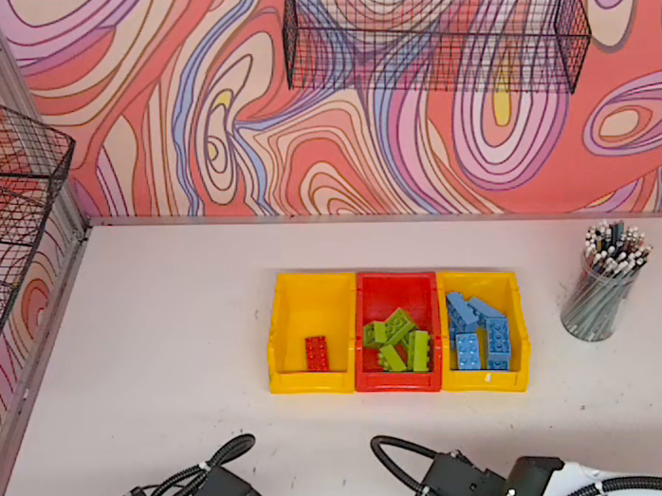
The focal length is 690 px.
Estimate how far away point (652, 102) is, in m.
1.127
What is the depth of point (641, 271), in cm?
97.1
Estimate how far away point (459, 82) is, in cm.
109.9
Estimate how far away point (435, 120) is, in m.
1.141
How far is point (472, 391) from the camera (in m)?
1.004
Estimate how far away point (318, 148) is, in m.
1.178
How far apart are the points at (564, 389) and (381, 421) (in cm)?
27.4
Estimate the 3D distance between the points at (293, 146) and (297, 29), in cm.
24.8
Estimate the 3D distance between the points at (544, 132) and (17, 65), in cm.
83.1
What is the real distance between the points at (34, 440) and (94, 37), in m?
0.583
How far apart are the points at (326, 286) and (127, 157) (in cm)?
42.5
